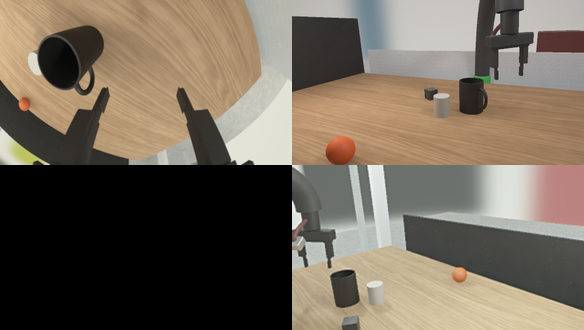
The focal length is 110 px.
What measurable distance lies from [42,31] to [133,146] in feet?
1.755

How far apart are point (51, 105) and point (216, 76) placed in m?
0.542

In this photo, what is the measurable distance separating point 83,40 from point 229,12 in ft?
0.991

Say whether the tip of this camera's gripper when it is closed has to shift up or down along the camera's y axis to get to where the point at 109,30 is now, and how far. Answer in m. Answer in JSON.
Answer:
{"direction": "up", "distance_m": 0.109}

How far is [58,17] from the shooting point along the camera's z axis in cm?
14.5

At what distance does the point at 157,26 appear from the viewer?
0.604 ft

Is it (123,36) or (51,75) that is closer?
(51,75)

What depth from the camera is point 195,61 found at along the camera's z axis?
0.228 m

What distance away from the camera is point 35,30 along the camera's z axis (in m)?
0.144

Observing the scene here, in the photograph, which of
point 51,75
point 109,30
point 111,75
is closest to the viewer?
point 51,75

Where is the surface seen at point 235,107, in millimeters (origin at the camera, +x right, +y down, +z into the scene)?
(1628, 452, 1455)

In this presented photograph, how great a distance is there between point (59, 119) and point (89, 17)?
390mm

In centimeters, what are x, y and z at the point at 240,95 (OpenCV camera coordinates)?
(38.5, 5.5, 31.9)

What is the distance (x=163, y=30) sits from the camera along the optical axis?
0.622 feet

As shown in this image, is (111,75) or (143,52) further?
(111,75)

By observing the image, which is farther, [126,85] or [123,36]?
[126,85]

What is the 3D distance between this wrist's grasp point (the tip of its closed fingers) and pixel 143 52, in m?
0.111

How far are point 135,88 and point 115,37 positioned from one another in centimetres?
12.7

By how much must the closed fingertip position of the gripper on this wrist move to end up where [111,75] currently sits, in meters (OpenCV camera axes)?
(-0.072, -0.028, 0.107)

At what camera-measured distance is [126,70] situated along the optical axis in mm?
230

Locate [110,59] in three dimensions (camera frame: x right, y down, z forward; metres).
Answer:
(-0.073, -0.049, 0.212)

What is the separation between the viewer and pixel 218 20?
174mm

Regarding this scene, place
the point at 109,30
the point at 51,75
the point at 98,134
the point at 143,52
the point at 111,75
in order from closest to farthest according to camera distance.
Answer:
the point at 51,75, the point at 109,30, the point at 143,52, the point at 111,75, the point at 98,134

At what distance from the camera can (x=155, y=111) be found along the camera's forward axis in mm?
308

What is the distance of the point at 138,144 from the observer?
0.425 metres

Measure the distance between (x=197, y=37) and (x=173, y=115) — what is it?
0.236 meters
